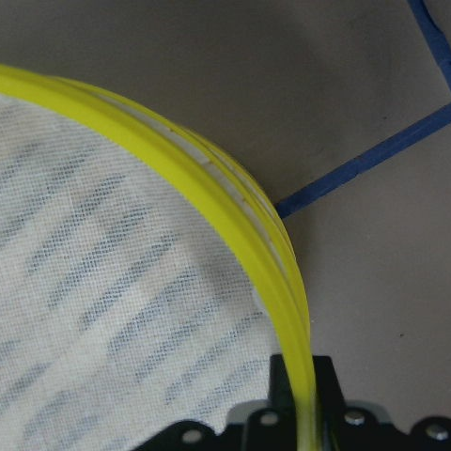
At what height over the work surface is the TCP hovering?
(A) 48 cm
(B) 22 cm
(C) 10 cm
C
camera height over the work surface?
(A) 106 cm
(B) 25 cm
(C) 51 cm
B
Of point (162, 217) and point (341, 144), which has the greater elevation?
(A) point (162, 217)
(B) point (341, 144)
A
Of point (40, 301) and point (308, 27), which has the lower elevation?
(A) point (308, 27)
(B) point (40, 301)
A
